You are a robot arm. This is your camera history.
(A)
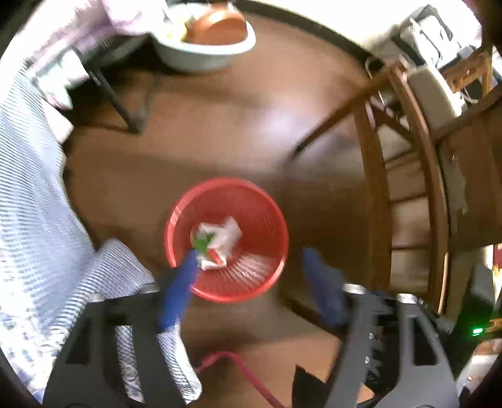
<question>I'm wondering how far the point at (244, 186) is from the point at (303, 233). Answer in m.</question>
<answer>0.302</answer>
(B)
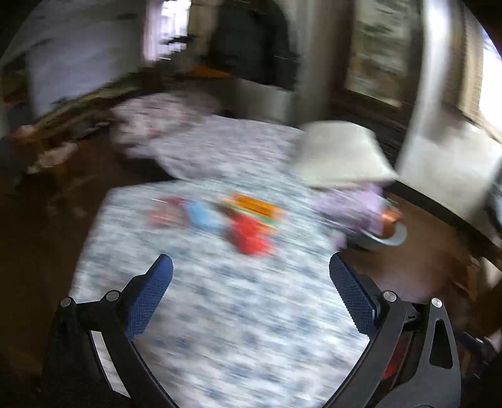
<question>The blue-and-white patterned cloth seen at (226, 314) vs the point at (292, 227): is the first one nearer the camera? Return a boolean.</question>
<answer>true</answer>
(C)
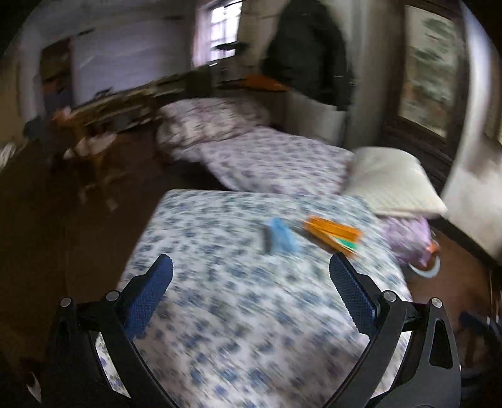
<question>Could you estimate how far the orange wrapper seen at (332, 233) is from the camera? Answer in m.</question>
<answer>0.324</answer>
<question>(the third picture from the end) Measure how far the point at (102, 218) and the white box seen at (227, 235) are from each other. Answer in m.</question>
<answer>0.339</answer>
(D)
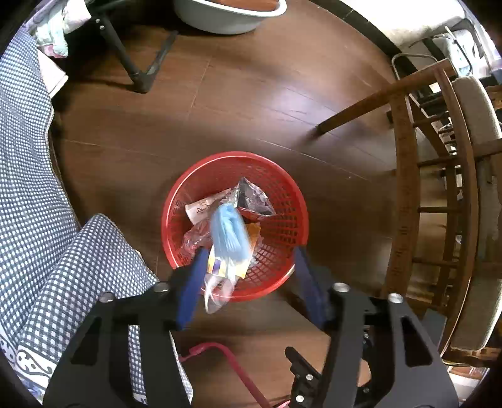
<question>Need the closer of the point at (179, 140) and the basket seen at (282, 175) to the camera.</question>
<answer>basket seen at (282, 175)</answer>
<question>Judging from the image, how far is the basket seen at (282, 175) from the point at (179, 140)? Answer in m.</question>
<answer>0.263</answer>
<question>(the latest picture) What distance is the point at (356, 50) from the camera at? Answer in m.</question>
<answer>0.691</answer>
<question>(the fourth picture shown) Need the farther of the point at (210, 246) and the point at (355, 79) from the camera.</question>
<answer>point at (355, 79)</answer>
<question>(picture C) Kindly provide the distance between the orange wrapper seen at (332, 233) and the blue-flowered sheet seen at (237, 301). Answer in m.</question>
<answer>0.201</answer>
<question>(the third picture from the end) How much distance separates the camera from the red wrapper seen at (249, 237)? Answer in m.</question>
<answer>0.293</answer>
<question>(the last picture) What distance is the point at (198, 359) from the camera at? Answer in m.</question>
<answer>0.365</answer>
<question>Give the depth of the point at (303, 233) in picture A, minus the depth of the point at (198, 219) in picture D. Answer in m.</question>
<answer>0.250</answer>
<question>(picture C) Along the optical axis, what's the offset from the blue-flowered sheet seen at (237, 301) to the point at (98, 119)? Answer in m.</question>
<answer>0.926</answer>
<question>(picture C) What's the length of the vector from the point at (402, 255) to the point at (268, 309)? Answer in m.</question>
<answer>0.490</answer>
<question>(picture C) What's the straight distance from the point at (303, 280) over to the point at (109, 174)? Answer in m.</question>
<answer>1.708</answer>
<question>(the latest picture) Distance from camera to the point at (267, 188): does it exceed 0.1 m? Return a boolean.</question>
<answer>true</answer>
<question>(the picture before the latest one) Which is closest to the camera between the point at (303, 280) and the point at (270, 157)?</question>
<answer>point at (303, 280)</answer>
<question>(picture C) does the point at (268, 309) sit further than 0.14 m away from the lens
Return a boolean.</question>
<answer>true</answer>
